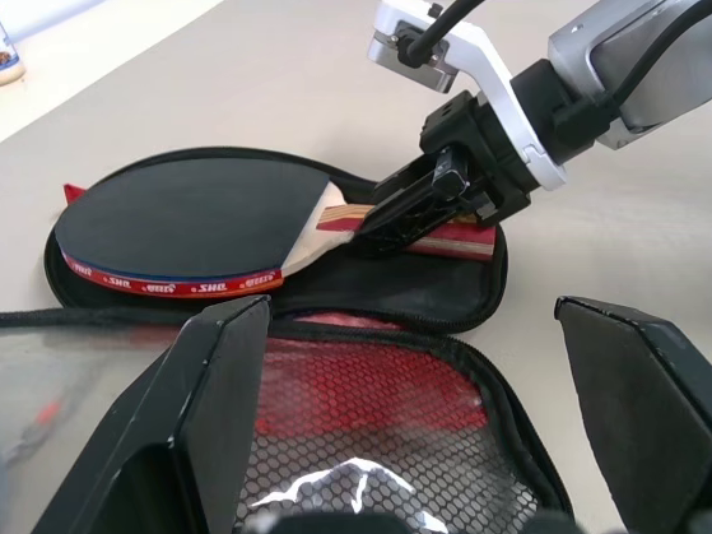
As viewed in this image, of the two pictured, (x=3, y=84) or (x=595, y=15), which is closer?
(x=595, y=15)

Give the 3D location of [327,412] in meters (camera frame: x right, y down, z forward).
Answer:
(-0.011, 0.055, 0.191)

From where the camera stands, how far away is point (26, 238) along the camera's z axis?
0.332 m

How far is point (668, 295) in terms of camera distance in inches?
10.05

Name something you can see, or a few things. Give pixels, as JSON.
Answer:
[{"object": "black fabric case", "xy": [348, 483]}]

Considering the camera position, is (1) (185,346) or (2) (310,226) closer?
(1) (185,346)

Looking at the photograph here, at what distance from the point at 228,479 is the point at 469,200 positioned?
19.0cm

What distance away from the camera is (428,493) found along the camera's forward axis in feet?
0.557

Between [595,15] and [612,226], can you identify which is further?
[612,226]

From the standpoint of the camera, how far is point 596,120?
204 millimetres

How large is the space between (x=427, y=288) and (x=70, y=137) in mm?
361

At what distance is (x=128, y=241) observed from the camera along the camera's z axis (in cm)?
28.0

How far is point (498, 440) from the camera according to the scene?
0.640 ft

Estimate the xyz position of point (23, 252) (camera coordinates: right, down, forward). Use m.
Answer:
(-0.210, -0.009, 0.321)

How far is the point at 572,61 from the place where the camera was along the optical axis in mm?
204

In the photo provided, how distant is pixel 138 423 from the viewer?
6.1 centimetres

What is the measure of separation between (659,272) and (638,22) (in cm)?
13.8

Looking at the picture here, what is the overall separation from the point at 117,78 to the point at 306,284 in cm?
40.7
